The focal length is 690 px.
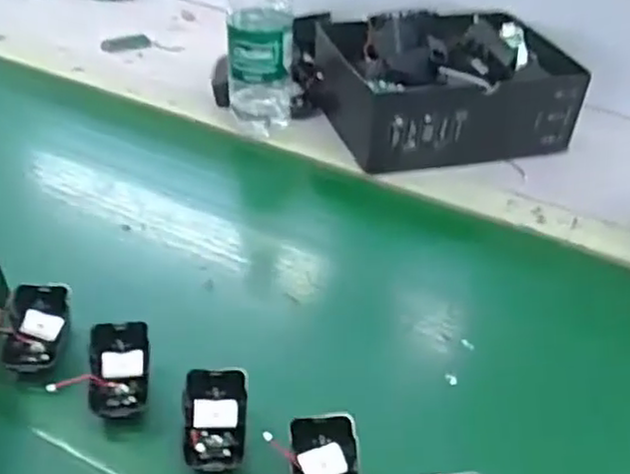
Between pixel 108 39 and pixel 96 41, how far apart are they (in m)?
0.016

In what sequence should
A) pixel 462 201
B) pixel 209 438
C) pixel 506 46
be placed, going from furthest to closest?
pixel 506 46
pixel 462 201
pixel 209 438

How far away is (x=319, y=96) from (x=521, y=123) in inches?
8.75

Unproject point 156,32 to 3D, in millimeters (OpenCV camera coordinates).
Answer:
(-218, -277, 972)

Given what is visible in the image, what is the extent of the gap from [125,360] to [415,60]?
1.485 ft

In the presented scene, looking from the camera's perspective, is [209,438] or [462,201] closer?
[209,438]

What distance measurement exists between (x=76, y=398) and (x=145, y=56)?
1.816ft

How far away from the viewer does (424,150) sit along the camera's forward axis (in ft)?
2.348

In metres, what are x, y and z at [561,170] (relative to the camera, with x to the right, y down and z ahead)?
(0.272, -0.071, 0.778)

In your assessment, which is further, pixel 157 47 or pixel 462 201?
pixel 157 47

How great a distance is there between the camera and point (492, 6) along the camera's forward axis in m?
0.880

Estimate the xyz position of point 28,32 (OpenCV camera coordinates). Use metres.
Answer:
(-0.379, -0.267, 0.934)

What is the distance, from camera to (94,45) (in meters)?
0.922

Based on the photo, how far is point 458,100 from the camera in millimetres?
696

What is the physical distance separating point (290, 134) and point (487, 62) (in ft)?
0.738

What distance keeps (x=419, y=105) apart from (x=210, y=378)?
362mm

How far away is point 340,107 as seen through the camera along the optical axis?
0.765m

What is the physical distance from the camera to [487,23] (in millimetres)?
831

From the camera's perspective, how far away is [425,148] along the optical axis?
71.4 centimetres

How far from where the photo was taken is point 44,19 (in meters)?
0.976

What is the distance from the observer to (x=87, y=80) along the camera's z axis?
857 mm

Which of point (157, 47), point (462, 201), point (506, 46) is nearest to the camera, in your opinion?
point (462, 201)

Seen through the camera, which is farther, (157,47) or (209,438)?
(157,47)
